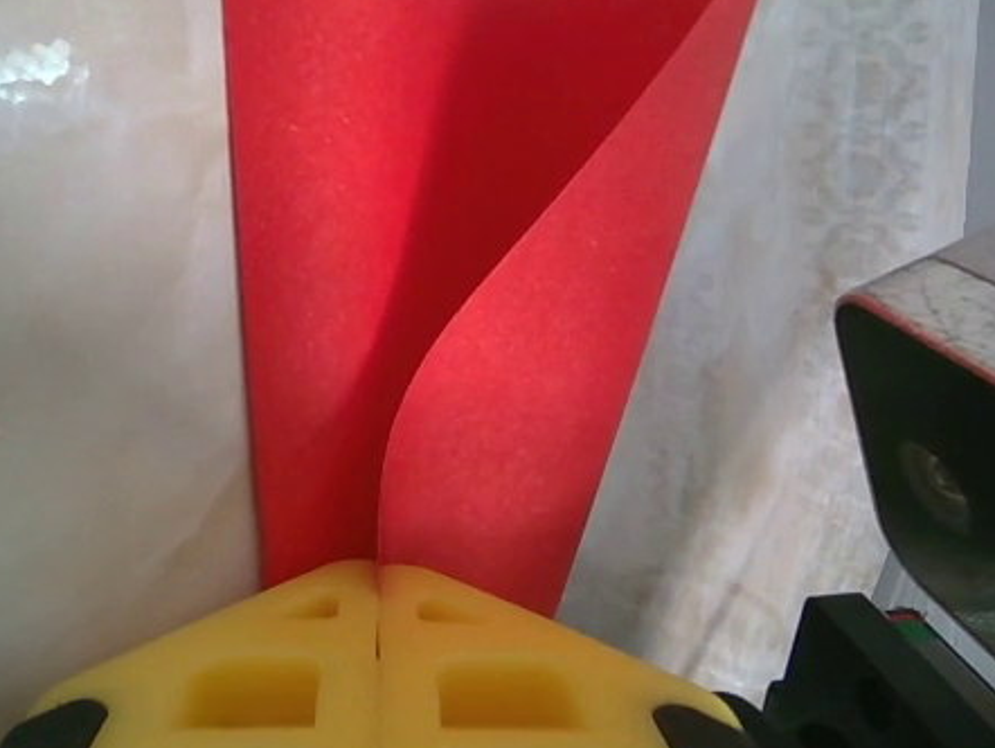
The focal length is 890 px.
[request] What is the two-direction offset between the gripper axis and the red paper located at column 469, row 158? (Unit: centimetres) Answer in JSON. Positive means right and up.
[reply] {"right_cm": 0.9, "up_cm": 4.2}
[request] Along the approach axis, how far is the red paper ahead of the jaws? (Unit: centimetres) Answer in JSON.
[reply] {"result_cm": 2.3}
